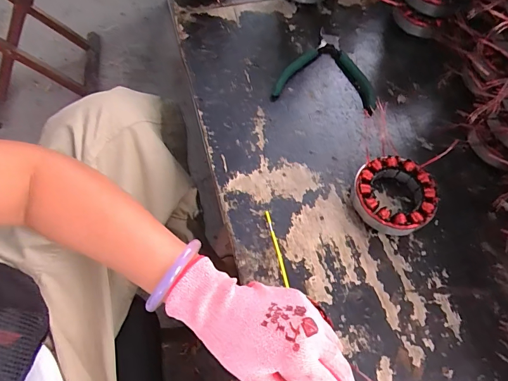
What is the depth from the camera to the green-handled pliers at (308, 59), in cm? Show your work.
Edge pixels: (303, 52), (372, 115)
Physical size across the view ≈ 12.6 cm
Size in pixels = √((372 - 303)² + (115 - 52)²) = 93 px
Focal length ≈ 370 px
Distance = focal length · physical size / size in pixels = 370 · 12.6 / 93 = 50.1 cm
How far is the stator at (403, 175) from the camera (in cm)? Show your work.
Edge pixels: (351, 196), (438, 196)
Physical size across the view ≈ 9.6 cm
Size in pixels = 438 - 351 = 87 px
Distance = focal length · physical size / size in pixels = 370 · 9.6 / 87 = 40.8 cm
